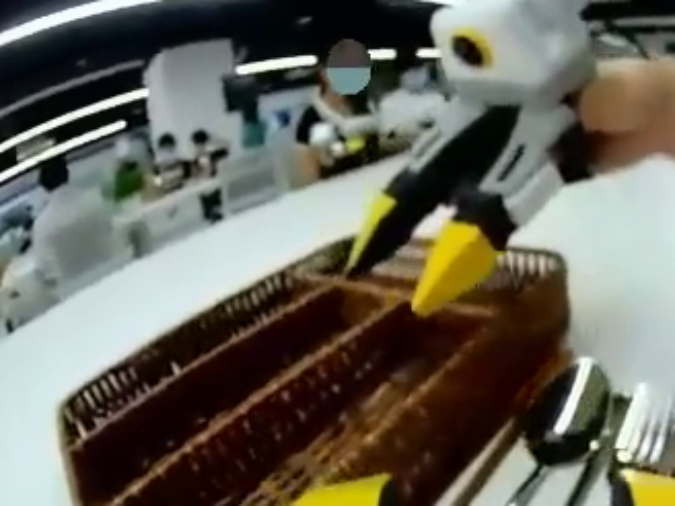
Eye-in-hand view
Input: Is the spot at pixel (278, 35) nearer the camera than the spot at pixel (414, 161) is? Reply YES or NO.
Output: NO
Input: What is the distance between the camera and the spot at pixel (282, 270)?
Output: 41.3 centimetres
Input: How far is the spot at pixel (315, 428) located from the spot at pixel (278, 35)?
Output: 421.8 centimetres
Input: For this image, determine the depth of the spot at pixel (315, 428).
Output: 24.6 centimetres
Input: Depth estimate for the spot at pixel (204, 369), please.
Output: 29.2 centimetres
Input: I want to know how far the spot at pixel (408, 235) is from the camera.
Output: 25.5 centimetres
